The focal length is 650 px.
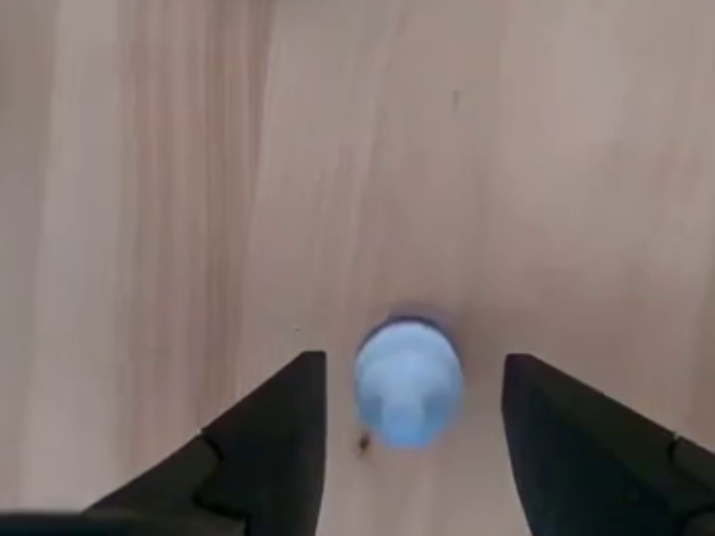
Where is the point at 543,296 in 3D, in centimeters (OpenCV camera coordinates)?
(3.8, 0.6, 13.3)

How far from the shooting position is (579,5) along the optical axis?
129 millimetres

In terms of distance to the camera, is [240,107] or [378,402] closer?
[378,402]

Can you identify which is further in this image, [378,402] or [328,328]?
[328,328]

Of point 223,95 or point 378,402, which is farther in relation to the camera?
point 223,95

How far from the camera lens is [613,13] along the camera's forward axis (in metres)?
0.128

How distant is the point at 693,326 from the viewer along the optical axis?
12.9cm

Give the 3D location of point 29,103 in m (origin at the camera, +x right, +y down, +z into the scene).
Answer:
(-0.072, -0.036, 0.143)

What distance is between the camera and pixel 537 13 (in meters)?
0.130

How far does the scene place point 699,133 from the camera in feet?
0.418

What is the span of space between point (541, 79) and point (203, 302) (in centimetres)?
8.4

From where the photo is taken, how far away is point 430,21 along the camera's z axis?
5.19 inches

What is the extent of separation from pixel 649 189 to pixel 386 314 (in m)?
0.058

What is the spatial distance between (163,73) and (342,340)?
0.068m

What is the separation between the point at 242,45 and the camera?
0.137 metres

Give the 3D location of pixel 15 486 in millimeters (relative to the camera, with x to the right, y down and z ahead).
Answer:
(-78, 50, 149)

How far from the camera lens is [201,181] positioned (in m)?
0.139

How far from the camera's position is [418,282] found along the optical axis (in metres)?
0.135

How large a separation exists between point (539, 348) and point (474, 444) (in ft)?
0.079

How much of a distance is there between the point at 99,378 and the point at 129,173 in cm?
4.6

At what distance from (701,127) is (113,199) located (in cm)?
12.2
